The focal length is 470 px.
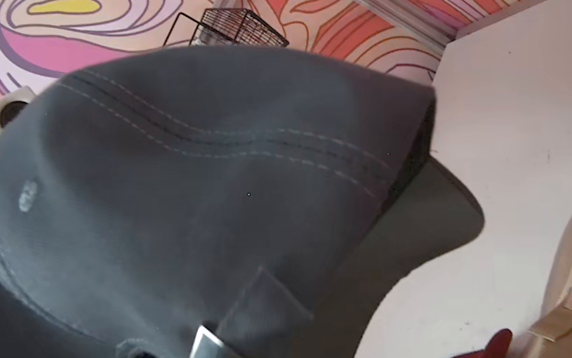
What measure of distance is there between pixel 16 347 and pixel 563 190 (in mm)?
471

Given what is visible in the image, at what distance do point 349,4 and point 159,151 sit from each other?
0.737m

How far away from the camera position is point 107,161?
0.140 meters

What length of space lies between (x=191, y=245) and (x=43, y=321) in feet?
0.196

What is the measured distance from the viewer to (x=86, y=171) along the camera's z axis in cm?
13.8

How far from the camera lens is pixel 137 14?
2.379 feet

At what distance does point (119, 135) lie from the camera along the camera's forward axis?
0.142m

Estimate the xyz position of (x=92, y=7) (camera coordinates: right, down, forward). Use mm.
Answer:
(-294, -245, 710)

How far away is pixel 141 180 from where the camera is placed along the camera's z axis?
5.40 inches

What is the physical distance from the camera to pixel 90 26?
0.710m

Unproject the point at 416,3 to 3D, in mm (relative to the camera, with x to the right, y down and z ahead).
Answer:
(226, -286, 800)

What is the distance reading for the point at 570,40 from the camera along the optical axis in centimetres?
52.8

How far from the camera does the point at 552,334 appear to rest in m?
0.294

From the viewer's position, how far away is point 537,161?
19.91 inches

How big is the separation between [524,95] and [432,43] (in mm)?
293

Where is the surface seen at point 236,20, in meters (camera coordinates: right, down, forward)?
(-0.076, -0.225, 0.701)

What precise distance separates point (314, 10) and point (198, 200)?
0.720m

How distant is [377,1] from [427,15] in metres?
0.092
